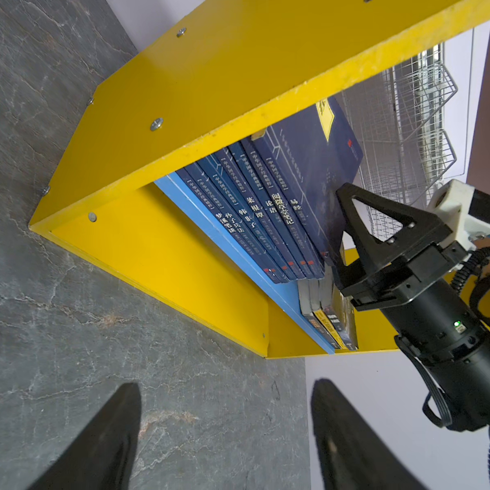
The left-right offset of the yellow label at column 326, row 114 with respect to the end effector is 4in right.
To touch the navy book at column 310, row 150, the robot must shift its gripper 3in right, 2in up and 6in forward.
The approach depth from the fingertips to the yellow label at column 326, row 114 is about 8in.
